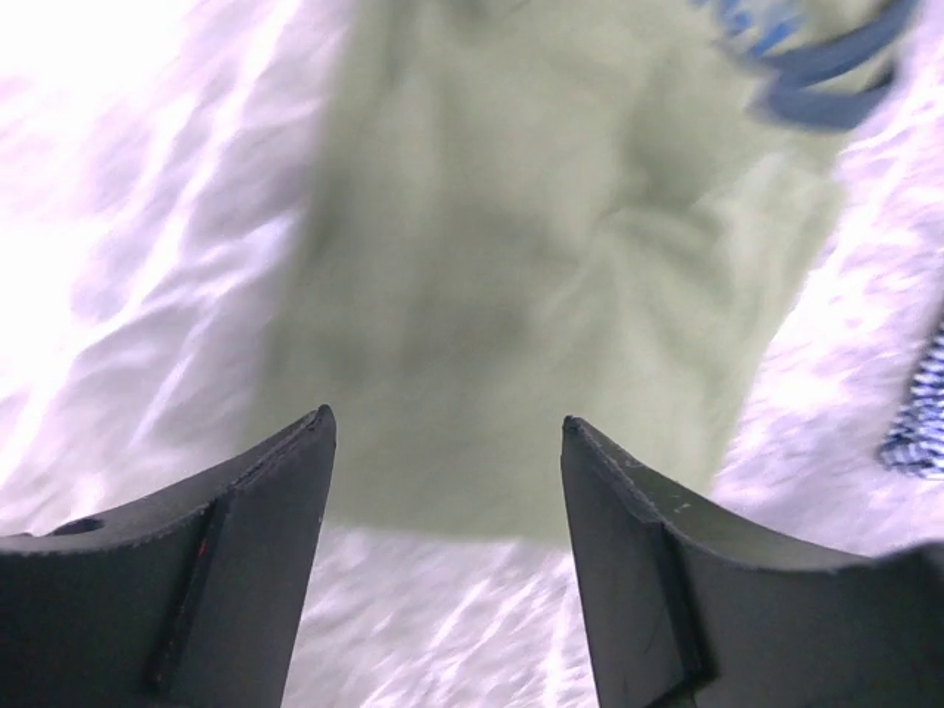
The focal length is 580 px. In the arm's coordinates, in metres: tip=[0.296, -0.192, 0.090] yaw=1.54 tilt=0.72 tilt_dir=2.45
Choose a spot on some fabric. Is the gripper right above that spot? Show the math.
Fabric: at (562, 224)
Spot straight below the gripper: (353, 342)
Error right in the image ≈ 0.091 m
Error up in the image ≈ 0.040 m
Image right, in the arm's axes = (cos(yaw), sin(yaw)) = (cos(1.54), sin(1.54)) = (0.031, 1.000)
Image up, in the arm's axes = (-sin(yaw), cos(yaw)) = (-1.000, 0.031)
Move = error right × image right + error up × image up = 0.091 × (0.031, 1.000) + 0.040 × (-1.000, 0.031) = (-0.037, 0.092) m
New position = tip + move = (0.296, -0.192) + (-0.037, 0.092) = (0.259, -0.100) m
Distance to move = √((-0.037)² + 0.092²) = 0.099 m
Lined up (within 0.02 m)? 0.099 ≥ 0.02, so no
